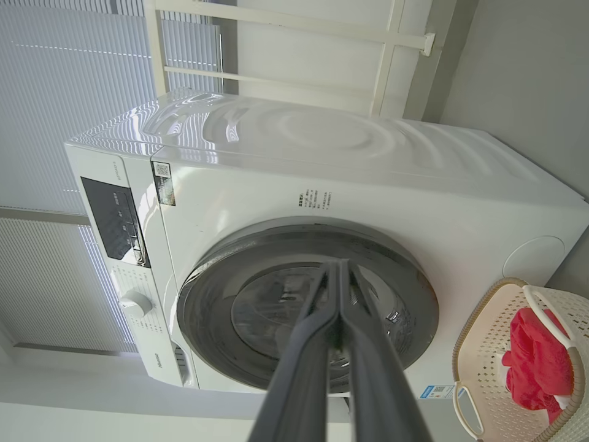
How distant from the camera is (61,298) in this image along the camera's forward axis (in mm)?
2001

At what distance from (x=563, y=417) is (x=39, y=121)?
207.8 centimetres

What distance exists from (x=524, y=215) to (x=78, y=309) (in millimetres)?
2433

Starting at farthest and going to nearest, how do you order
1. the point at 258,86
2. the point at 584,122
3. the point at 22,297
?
the point at 22,297
the point at 258,86
the point at 584,122

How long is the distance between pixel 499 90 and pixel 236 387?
102.4cm

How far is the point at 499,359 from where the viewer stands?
1.840ft

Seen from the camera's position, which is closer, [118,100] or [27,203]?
[118,100]

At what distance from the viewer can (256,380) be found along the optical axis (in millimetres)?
649

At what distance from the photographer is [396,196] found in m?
0.446

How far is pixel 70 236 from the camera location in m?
1.807

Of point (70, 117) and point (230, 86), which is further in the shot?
point (70, 117)

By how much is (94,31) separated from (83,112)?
1.162 feet

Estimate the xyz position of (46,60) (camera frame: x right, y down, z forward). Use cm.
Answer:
(-106.7, -69.2, 143.6)

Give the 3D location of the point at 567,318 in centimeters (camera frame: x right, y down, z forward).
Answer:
(38.9, 13.7, 37.5)

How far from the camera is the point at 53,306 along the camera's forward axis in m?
2.038

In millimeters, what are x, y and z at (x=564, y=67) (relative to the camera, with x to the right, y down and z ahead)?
(547, -316, 565)

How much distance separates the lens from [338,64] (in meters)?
1.275

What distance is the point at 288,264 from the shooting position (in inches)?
19.41

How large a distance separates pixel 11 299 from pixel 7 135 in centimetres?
108.0

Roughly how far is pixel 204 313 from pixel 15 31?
5.313 feet

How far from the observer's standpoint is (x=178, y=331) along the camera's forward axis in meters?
0.628

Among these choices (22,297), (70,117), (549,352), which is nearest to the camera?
(549,352)

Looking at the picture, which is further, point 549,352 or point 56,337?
point 56,337
